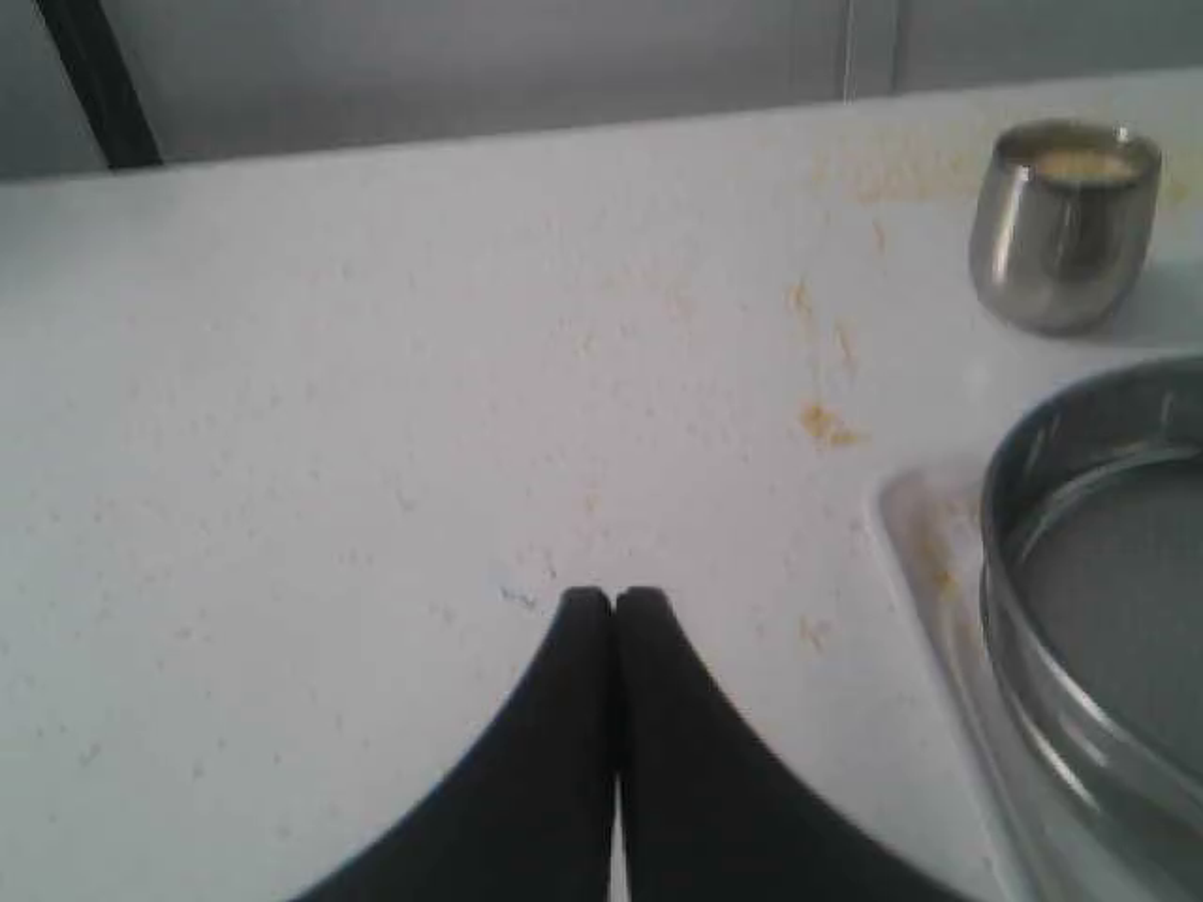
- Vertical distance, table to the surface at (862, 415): 0 cm.
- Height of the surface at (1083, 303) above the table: 2 cm.
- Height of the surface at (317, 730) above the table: 0 cm.
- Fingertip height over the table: 15 cm.
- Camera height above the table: 25 cm.
